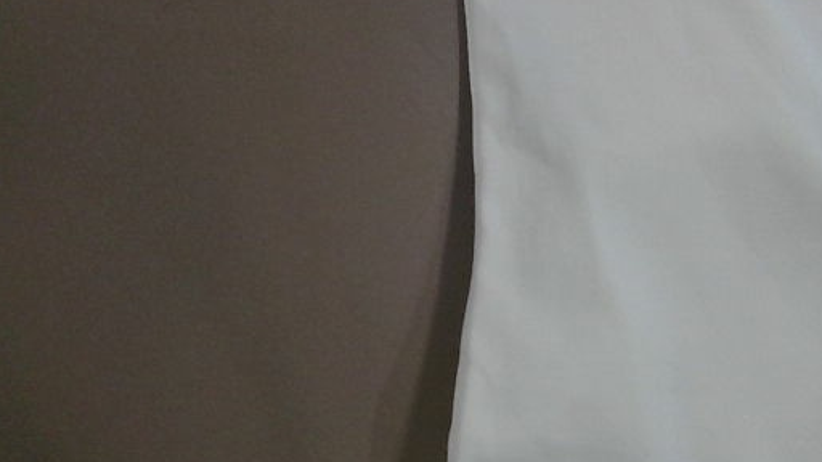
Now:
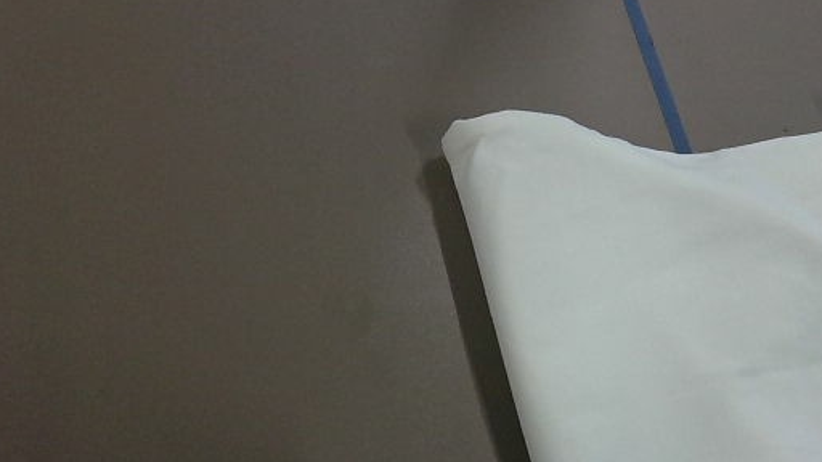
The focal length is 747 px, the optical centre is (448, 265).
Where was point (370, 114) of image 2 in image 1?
out of view
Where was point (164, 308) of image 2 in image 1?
out of view
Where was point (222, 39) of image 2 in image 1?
out of view
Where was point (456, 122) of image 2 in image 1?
out of view
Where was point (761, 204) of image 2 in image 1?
out of view
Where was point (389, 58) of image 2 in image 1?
out of view
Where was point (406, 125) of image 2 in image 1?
out of view
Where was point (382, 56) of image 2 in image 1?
out of view
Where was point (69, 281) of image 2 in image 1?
out of view
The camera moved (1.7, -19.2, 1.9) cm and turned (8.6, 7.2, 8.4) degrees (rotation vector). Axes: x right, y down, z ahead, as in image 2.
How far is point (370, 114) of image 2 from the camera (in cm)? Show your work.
Match in image 1: out of view, so can't triangulate
Depth ≈ 32.2 cm
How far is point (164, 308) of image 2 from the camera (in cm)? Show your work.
Match in image 1: out of view, so can't triangulate
Depth ≈ 25.8 cm
